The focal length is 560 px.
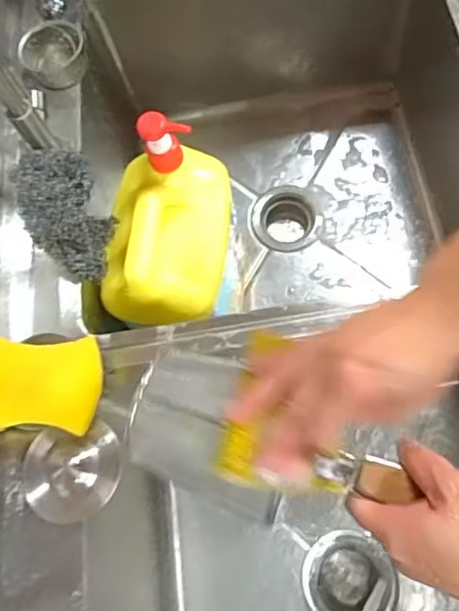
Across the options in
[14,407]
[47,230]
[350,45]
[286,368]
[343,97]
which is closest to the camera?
[286,368]

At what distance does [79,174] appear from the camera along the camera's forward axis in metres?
0.59

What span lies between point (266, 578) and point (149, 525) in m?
0.16

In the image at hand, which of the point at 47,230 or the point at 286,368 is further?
the point at 47,230

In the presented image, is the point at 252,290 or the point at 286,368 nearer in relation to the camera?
the point at 286,368

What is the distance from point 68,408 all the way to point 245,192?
487 millimetres

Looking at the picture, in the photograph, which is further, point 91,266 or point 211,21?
point 211,21

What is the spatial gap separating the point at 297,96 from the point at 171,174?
409 millimetres

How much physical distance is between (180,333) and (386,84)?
614 mm

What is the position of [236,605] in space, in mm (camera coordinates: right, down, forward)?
(11, 362, 737)

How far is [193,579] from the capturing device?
0.75 meters

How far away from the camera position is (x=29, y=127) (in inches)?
22.82

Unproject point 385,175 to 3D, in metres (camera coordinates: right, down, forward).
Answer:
(0.248, -0.207, 0.860)

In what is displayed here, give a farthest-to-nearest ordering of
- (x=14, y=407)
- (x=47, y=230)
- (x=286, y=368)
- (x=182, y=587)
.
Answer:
(x=182, y=587), (x=47, y=230), (x=14, y=407), (x=286, y=368)

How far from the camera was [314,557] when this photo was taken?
0.73m

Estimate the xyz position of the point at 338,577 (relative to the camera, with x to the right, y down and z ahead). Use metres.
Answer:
(0.138, 0.333, 0.733)

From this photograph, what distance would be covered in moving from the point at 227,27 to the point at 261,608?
0.78 m

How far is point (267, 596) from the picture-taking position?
73.3cm

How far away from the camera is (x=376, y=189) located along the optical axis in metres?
0.85

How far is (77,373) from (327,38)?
24.53 inches

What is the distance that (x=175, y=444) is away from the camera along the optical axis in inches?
17.99

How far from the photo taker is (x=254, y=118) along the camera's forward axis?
2.959 ft

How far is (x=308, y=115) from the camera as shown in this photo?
2.969 feet
